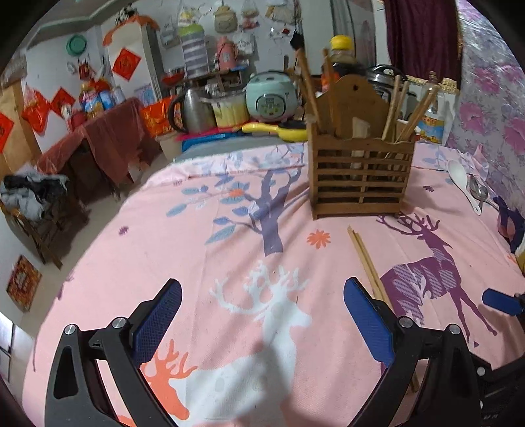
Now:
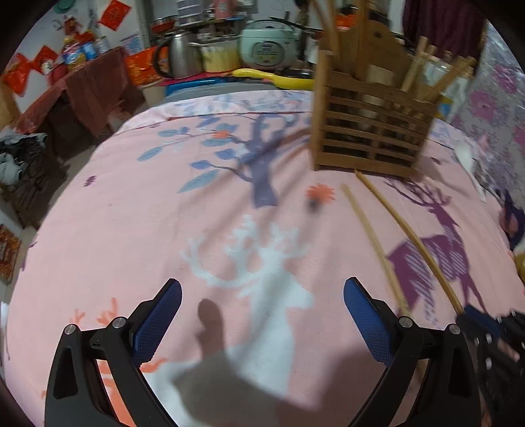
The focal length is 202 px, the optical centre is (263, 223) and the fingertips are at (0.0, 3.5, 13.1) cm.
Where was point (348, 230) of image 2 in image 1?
[341, 266]
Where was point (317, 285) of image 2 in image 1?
[314, 309]
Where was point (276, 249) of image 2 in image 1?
[282, 284]
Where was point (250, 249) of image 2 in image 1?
[262, 285]
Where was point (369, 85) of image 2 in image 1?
[348, 141]
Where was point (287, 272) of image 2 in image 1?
[290, 301]
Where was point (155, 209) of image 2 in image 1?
[186, 257]
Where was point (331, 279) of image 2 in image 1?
[325, 304]
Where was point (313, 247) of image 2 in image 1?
[311, 281]
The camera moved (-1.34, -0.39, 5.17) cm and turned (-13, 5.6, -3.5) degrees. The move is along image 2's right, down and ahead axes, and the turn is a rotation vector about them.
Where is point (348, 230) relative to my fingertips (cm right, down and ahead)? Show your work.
Match in image 1: (341, 266)
Lens distortion: small
Corrected for the turn = (341, 266) rotated by (13, -5.6, 3.5) degrees = (316, 223)
Disparity in x = 316 − 348 = -32 px
Pixels from centre = 316 − 263 = 53 px
Depth = (focal length × move right − pixels from centre × move ahead) / disparity = (202 × (-1.34) − 53 × 5.17) / (-32) = (-270.68 − 274.01) / (-32) = -544.69 / (-32) = 17.0 cm
Right of the camera ≈ 7.6 cm
Down from the camera ≈ 0.6 cm
Offset = (right, down, depth) − fingertips = (7.6, 0.6, 17.0) − (0.0, 3.5, 13.1) = (7.6, -2.9, 3.9) cm
Between the fingers? no
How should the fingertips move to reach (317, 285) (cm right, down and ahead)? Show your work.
Match in image 1: (314, 309)
Lens distortion: small
Corrected for the turn = (314, 309) rotated by (13, -5.6, 3.5) degrees = (287, 260)
Disparity in x = 287 − 317 = -30 px
Pixels from centre = 287 − 263 = 24 px
Depth = (focal length × move right − pixels from centre × move ahead) / disparity = (202 × (-1.34) − 24 × 5.17) / (-30) = (-270.68 − 124.08) / (-30) = -394.76 / (-30) = 13.2 cm
Right of the camera ≈ 3.7 cm
Down from the camera ≈ 4.3 cm
Offset = (right, down, depth) − fingertips = (3.7, 4.3, 13.2) − (0.0, 3.5, 13.1) = (3.7, 0.8, 0.1) cm
Between the fingers? maybe
